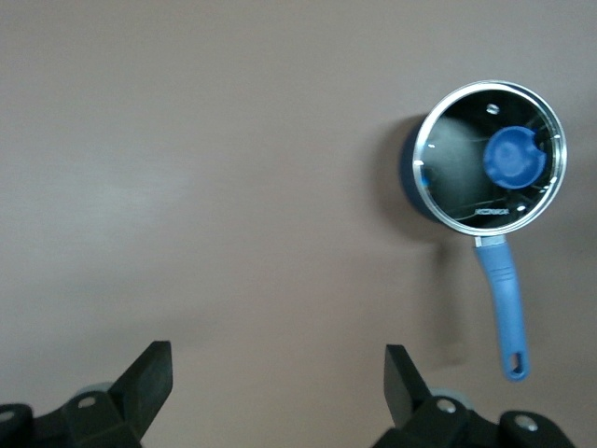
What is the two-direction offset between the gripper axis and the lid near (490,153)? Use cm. 19.6 cm to the right; 11.9 cm up
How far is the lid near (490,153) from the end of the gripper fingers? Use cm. 30.6 cm
